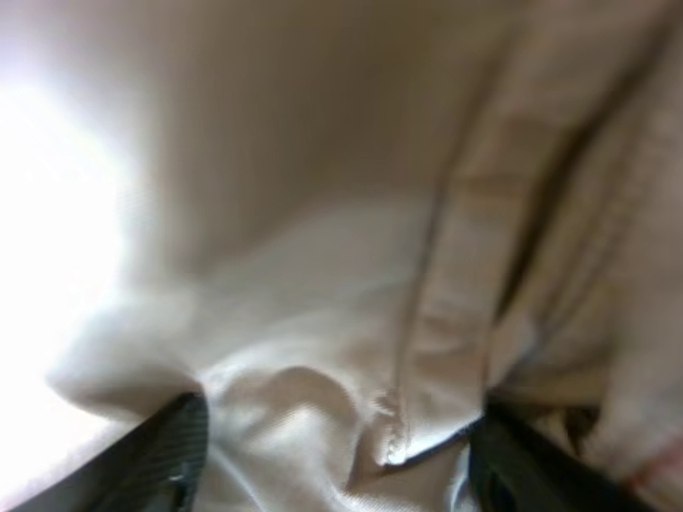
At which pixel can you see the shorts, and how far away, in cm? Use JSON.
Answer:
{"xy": [313, 270], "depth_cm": 8.7}

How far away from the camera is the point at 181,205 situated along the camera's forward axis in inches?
3.26

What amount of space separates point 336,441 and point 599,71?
84mm

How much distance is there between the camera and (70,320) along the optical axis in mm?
94

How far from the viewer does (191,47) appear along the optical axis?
73mm

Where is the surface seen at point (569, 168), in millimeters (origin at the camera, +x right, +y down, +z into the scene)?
(39, -15, 79)

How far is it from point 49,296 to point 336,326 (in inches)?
2.29

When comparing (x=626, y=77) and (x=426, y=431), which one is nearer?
(x=626, y=77)

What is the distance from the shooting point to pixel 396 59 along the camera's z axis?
0.073 meters

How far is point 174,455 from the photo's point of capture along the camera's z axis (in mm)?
80

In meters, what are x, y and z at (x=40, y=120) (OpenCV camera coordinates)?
(-0.052, -0.023, 0.079)

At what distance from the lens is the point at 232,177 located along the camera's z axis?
0.080m

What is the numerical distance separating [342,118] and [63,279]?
6.3 cm

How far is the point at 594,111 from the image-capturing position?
7.5cm

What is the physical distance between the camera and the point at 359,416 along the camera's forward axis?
0.318ft

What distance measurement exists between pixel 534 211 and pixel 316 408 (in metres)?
0.058

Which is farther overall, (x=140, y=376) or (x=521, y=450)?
(x=140, y=376)
